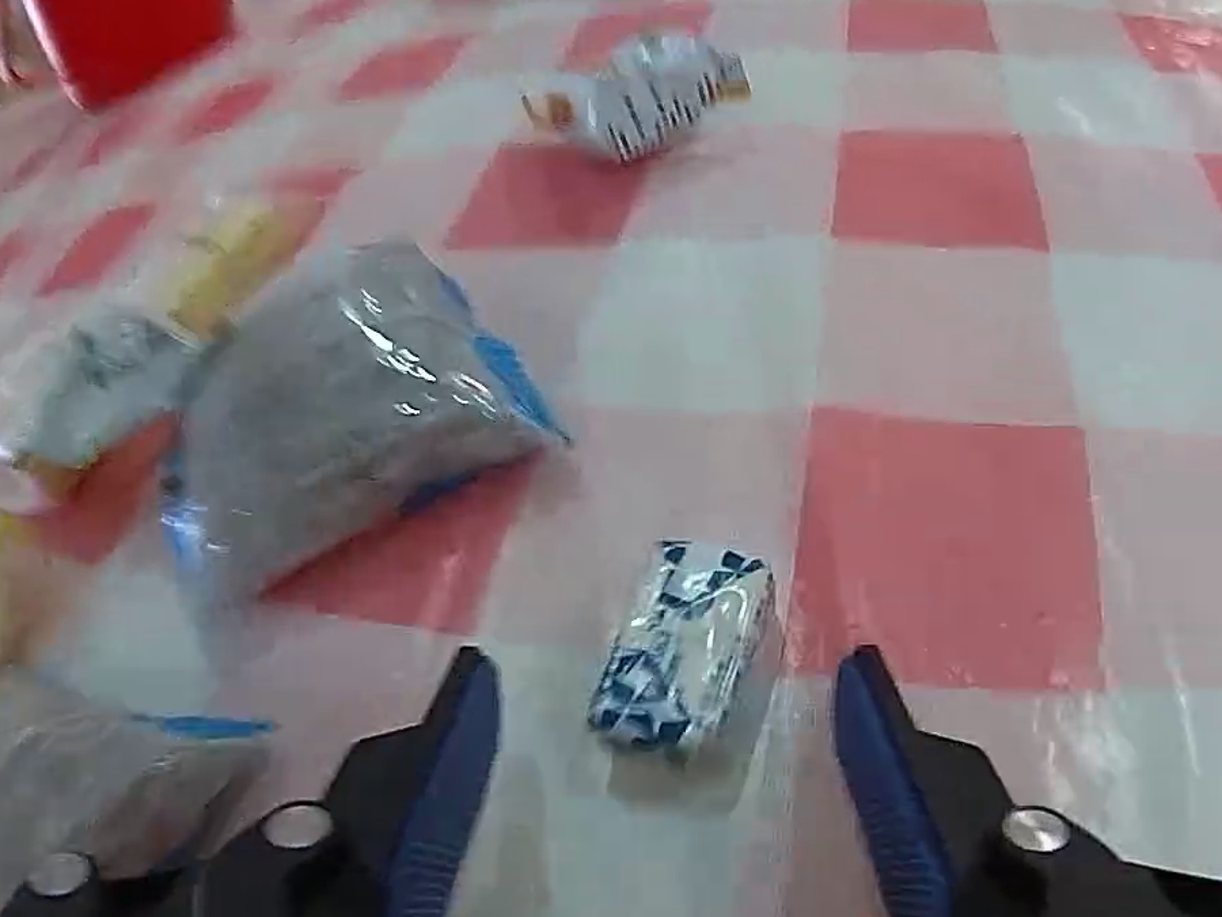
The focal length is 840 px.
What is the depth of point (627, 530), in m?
0.157
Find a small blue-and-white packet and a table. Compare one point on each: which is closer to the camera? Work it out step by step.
Small blue-and-white packet: at (686, 660), depth ≈ 12.2 cm
Table: at (1207, 372), depth ≈ 15.5 cm
Compare the depths: 12.2 < 15.5
Answer: small blue-and-white packet
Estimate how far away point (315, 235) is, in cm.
25.1
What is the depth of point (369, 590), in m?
0.158
